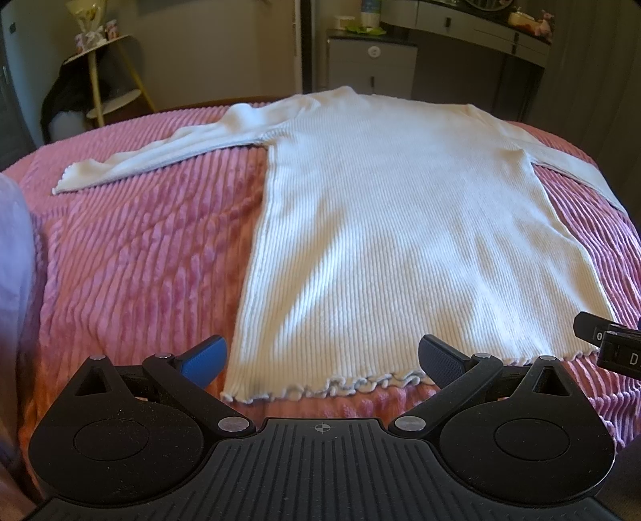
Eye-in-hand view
How much more remote from the camera is the spot at column 218, row 45 than the spot at column 367, row 295?
1.133 m.

How far back from the lens is the spot at column 253, row 376?
0.200 m.

Where along the depth axis is the spot at column 167, row 478, counting from the camera?
0.041 m.

Depth to the spot at column 87, row 173, please.
0.372 m.

How far into the scene is the spot at column 152, row 33, counting from the camera?
1.221 m.

Does the spot at column 395, row 289 sit beyond the 0.37 m mark from the camera? Return a boolean.
False

